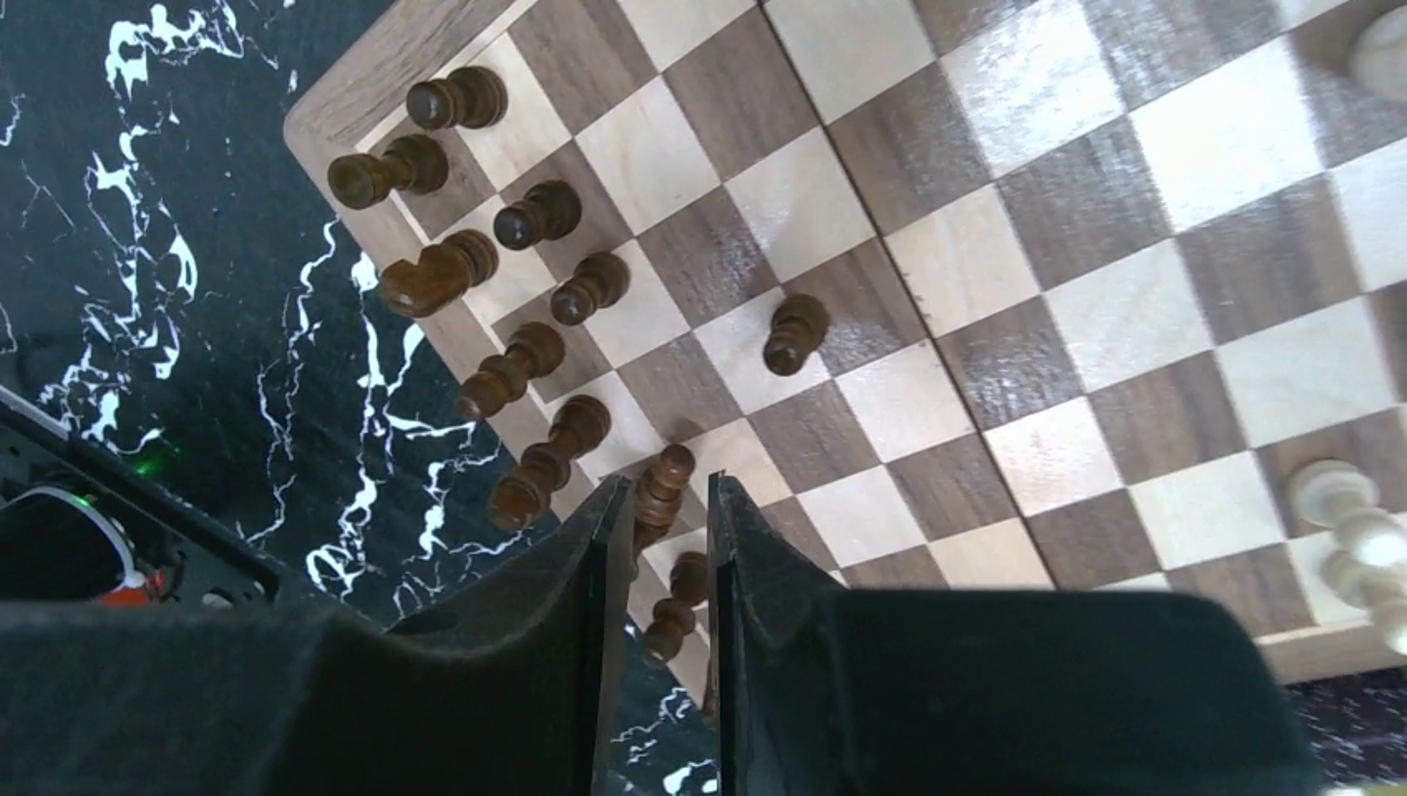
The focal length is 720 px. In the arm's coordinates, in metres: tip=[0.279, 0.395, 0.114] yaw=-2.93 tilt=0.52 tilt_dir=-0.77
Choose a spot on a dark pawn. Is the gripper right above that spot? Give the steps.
Dark pawn: at (535, 219)
Going straight down, the gripper lands at: (745, 367)
Error right in the picture ≈ -0.050 m
Error up in the picture ≈ 0.044 m
Picture right, in the arm's axes = (cos(yaw), sin(yaw)) = (cos(-2.93), sin(-2.93)) = (-0.978, -0.210)
Picture up, in the arm's axes = (-sin(yaw), cos(yaw)) = (0.210, -0.978)
Move = error right * picture right + error up * picture up = -0.050 * (-0.978, -0.210) + 0.044 * (0.210, -0.978) = (0.058, -0.033) m
Goal = tip + move = (0.279, 0.395) + (0.058, -0.033) = (0.337, 0.362) m
Distance to move = sqrt(0.058^2 + (-0.033)^2) = 0.067 m
Lined up (within 0.02 m)? 0.067 >= 0.02, so no
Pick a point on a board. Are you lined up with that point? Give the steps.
Board: at (1072, 189)
Going straight down, the gripper lands at: (745, 367)
Error right in the picture ≈ 0.076 m
Error up in the picture ≈ 0.053 m
Picture right, in the arm's axes = (cos(yaw), sin(yaw)) = (cos(-2.93), sin(-2.93)) = (-0.978, -0.210)
Picture up, in the arm's axes = (-sin(yaw), cos(yaw)) = (0.210, -0.978)
Move = error right * picture right + error up * picture up = 0.076 * (-0.978, -0.210) + 0.053 * (0.210, -0.978) = (-0.063, -0.068) m
Goal = tip + move = (0.279, 0.395) + (-0.063, -0.068) = (0.216, 0.327) m
Distance to move = sqrt((-0.063)^2 + (-0.068)^2) = 0.093 m
Lined up (within 0.02 m)? 0.093 >= 0.02, so no
